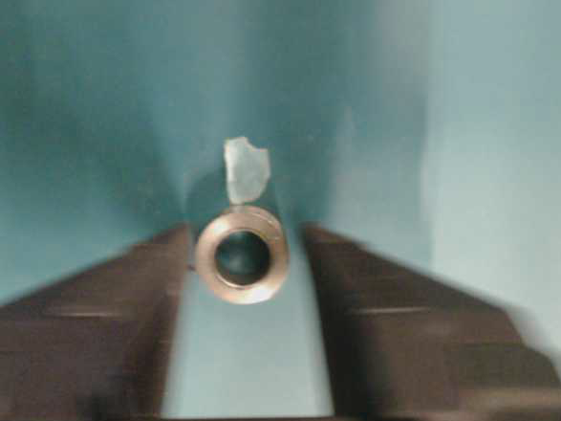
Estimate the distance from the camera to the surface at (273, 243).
16.0 cm
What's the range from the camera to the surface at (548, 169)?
17.0 cm
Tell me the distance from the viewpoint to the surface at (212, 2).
15.7 cm
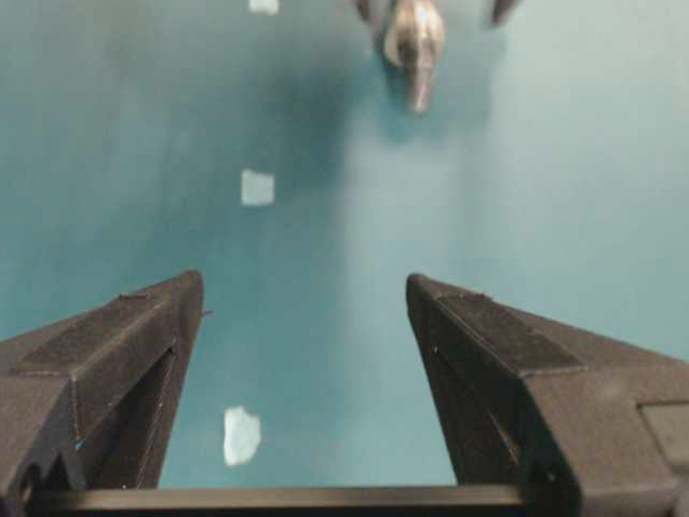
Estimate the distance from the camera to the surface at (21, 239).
22.9 cm
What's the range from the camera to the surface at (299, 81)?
26.5 cm
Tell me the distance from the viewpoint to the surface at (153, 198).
24.1 cm
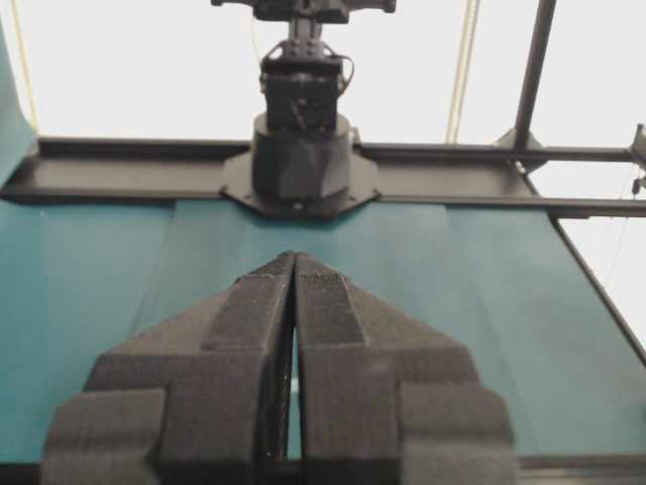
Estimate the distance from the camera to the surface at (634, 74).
121.1 cm
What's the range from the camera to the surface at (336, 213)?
69.6 cm
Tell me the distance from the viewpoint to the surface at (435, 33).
115.8 cm
